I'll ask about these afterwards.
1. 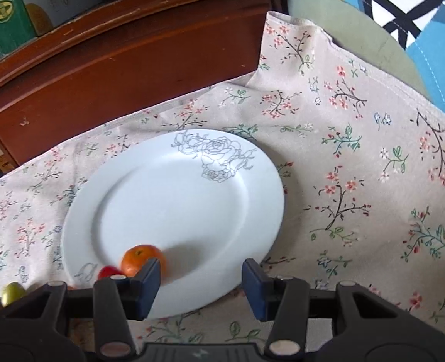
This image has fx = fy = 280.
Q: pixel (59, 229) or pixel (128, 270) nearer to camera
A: pixel (128, 270)
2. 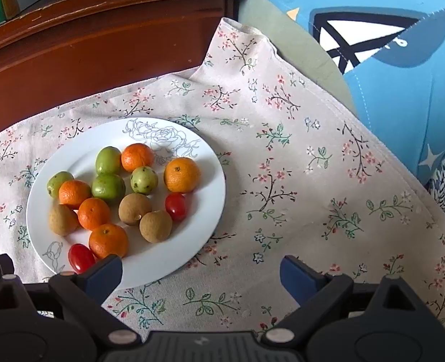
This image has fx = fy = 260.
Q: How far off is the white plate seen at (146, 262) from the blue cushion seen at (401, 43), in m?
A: 0.258
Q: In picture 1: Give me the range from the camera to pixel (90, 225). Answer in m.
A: 0.250
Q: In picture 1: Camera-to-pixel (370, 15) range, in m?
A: 0.176
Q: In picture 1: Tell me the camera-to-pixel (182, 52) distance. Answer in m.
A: 0.335
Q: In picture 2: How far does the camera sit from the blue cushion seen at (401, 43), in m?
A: 0.140
